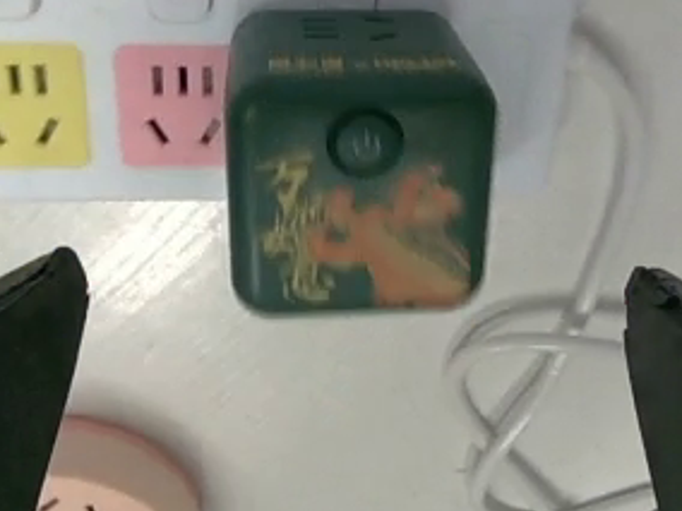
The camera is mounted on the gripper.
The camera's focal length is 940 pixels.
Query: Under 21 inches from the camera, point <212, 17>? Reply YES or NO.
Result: YES.
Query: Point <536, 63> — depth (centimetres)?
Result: 24.8 centimetres.
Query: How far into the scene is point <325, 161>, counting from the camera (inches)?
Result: 7.6 inches.
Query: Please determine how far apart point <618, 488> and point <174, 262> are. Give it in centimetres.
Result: 19.8 centimetres.
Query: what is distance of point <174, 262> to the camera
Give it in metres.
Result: 0.301 metres.
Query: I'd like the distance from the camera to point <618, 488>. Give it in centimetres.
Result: 37.3 centimetres.
